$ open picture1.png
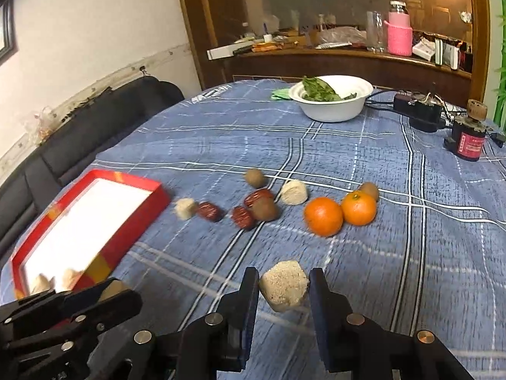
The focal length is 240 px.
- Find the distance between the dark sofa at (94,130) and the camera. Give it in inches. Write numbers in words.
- thirty-six inches
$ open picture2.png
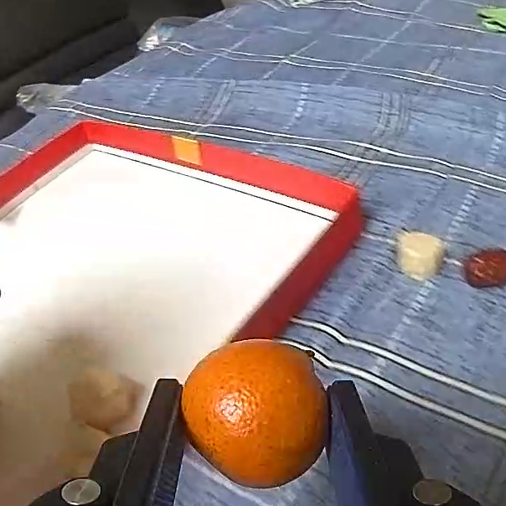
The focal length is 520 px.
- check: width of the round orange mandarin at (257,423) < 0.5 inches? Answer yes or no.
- no
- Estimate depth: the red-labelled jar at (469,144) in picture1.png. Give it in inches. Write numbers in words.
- ten inches
